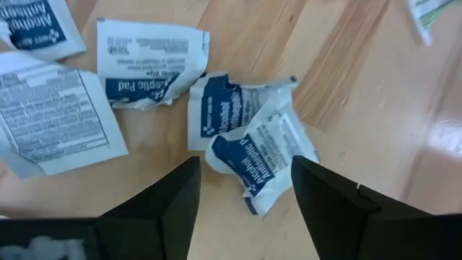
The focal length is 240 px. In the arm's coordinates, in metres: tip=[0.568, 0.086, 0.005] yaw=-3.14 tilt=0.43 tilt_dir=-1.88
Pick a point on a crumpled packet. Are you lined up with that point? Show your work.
Crumpled packet: pixel (263, 156)
Spot straight below the gripper: (251, 170)
Offset right in the image ≈ 0.006 m
Offset up in the image ≈ 0.006 m
Image right, in the arm's axes = (cos(yaw), sin(yaw)) = (cos(-3.14), sin(-3.14)) = (-1.000, -0.002)
Image up, in the arm's axes = (-sin(yaw), cos(yaw)) = (0.002, -1.000)
Move = offset right × image right + offset up × image up = 0.006 × (-1.000, -0.002) + 0.006 × (0.002, -1.000) = (-0.006, -0.006) m
Target = tip + move = (0.568, 0.086) + (-0.006, -0.006) = (0.562, 0.080) m
Distance to move = √((-0.006)² + (-0.006)²) = 0.008 m
Lined up (within 0.02 m)? 0.008 < 0.02, so yes
